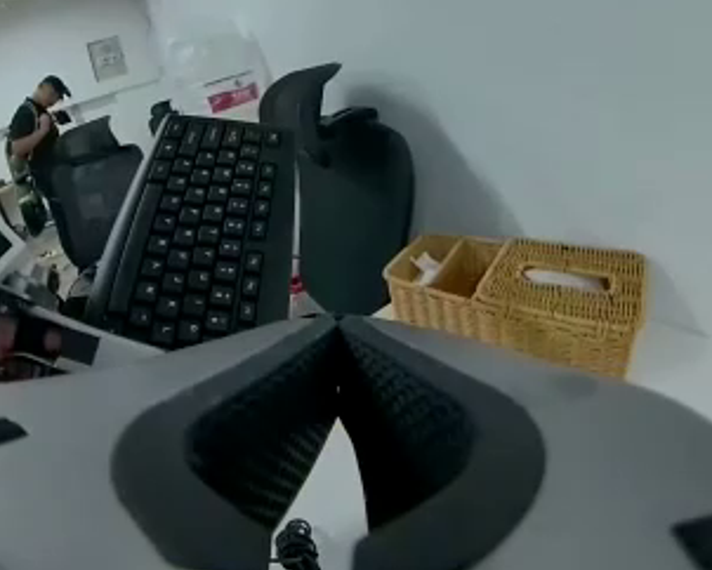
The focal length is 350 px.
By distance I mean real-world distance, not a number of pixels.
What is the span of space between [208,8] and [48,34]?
3765mm

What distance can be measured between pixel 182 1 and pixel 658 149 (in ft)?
7.84

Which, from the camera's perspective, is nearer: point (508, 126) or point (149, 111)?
point (508, 126)

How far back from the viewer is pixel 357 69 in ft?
2.06

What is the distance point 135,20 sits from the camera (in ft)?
10.52

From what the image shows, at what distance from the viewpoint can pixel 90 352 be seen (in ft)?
0.68

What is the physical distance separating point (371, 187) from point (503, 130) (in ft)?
0.79

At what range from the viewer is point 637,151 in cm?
32.0

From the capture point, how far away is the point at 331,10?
0.58 meters

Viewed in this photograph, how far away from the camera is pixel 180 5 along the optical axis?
1.63 metres

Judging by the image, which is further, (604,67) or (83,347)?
(604,67)

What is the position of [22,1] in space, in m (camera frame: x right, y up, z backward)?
(-4.121, 2.960, -2.307)

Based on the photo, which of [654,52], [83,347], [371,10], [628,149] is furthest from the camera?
[371,10]

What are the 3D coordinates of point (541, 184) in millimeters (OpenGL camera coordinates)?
(257, 123, -451)

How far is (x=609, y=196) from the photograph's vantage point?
380 millimetres

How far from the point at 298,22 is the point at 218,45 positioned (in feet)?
1.23

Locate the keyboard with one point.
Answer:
(196, 229)

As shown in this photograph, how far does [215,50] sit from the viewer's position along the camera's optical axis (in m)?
0.90
